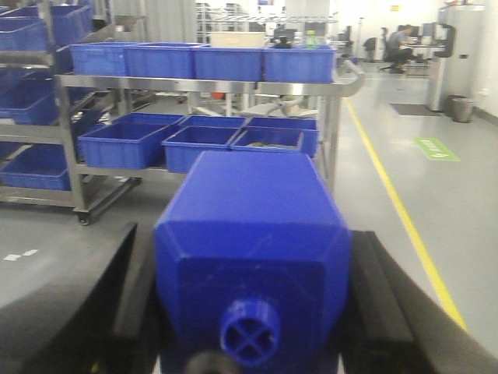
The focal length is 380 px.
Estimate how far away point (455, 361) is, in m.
0.061
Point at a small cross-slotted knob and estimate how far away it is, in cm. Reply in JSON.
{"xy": [250, 337], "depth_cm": 7.6}
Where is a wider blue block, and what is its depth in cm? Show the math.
Pixel: (254, 225)
Edge pixels: (156, 261), (348, 261)
Span in pixels = 348 - 156 = 192 px
Actual span ≈ 4.2 cm
Depth = focal length · actual span / span in pixels = 380 · 4.2 / 192 = 8.3 cm
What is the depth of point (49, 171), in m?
2.365
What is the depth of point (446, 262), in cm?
183.4
